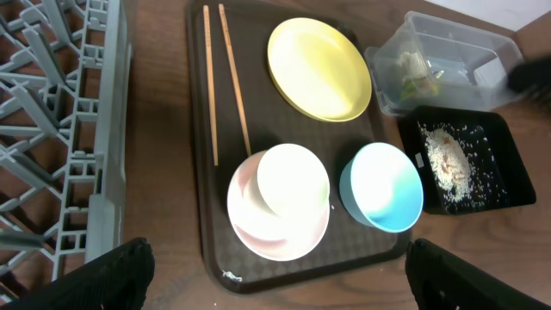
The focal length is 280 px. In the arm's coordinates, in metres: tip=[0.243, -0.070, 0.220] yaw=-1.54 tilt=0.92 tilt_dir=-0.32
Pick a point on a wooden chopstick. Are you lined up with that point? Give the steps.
Wooden chopstick: pixel (232, 65)
Spot straight below the gripper: (187, 264)
Gap right in the picture ≈ 0.028 m
Gap up in the picture ≈ 0.255 m
Picture right, in the arm's axes = (cos(yaw), sin(yaw)) = (cos(-1.54), sin(-1.54)) = (0.031, -1.000)
Picture up, in the arm's axes = (-sin(yaw), cos(yaw)) = (1.000, 0.031)
Move = gap right × picture right + gap up × picture up = 0.028 × (0.031, -1.000) + 0.255 × (1.000, 0.031) = (0.256, -0.020) m
New position = tip + move = (0.243, -0.070) + (0.256, -0.020) = (0.499, -0.090) m
Length of the move = √(0.256² + (-0.020)²) = 0.257 m
Lined up (within 0.02 m)? 0.257 ≥ 0.02, so no
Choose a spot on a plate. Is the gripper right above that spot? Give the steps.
Plate: pixel (316, 64)
Spot straight below the gripper: (187, 264)
Gap right in the picture ≈ 0.162 m
Gap up in the picture ≈ 0.302 m
Picture right, in the arm's axes = (cos(yaw), sin(yaw)) = (cos(-1.54), sin(-1.54)) = (0.031, -1.000)
Picture up, in the arm's axes = (-sin(yaw), cos(yaw)) = (1.000, 0.031)
Move = gap right × picture right + gap up × picture up = 0.162 × (0.031, -1.000) + 0.302 × (1.000, 0.031) = (0.307, -0.153) m
New position = tip + move = (0.243, -0.070) + (0.307, -0.153) = (0.550, -0.223) m
Length of the move = √(0.307² + (-0.153)²) = 0.343 m
Lined up (within 0.02 m)? 0.343 ≥ 0.02, so no
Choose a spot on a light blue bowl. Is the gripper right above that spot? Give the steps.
Light blue bowl: pixel (381, 188)
Spot straight below the gripper: (187, 264)
Gap right in the picture ≈ 0.262 m
Gap up in the picture ≈ 0.108 m
Picture right, in the arm's axes = (cos(yaw), sin(yaw)) = (cos(-1.54), sin(-1.54)) = (0.031, -1.000)
Picture up, in the arm's axes = (-sin(yaw), cos(yaw)) = (1.000, 0.031)
Move = gap right × picture right + gap up × picture up = 0.262 × (0.031, -1.000) + 0.108 × (1.000, 0.031) = (0.116, -0.259) m
New position = tip + move = (0.243, -0.070) + (0.116, -0.259) = (0.359, -0.329) m
Length of the move = √(0.116² + (-0.259)²) = 0.284 m
Lined up (within 0.02 m)? 0.284 ≥ 0.02, so no
